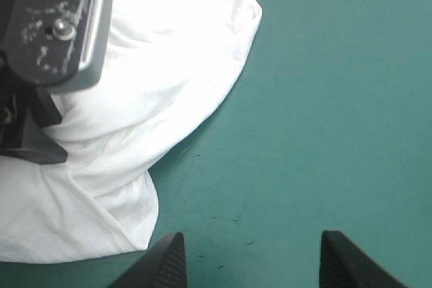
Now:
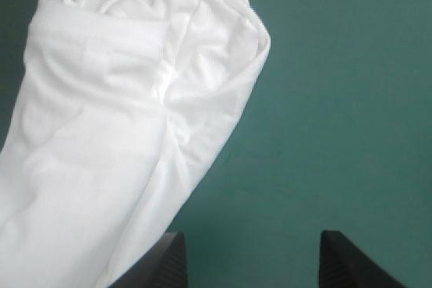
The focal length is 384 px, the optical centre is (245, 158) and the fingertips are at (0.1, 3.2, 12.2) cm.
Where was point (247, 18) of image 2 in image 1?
out of view
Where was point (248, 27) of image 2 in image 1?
[244, 1]
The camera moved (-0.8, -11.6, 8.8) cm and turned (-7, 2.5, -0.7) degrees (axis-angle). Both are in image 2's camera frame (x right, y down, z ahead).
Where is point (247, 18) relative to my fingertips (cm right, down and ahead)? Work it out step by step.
In image 1: out of view, so can't triangulate
Estimated depth ≈ 28.5 cm
Right of the camera = (x - centre x) * depth / focal length = (247 - 245) * 28.5 / 384 = 0.1 cm
Down from the camera = (y - centre y) * depth / focal length = (18 - 158) * 28.5 / 384 = -10.4 cm
From the fingertips = (right, down, depth) - fingertips = (0.1, -10.4, 28.5) - (0.1, 3.2, 12.2) = (0.0, -13.6, 16.3) cm
Between the fingers? no
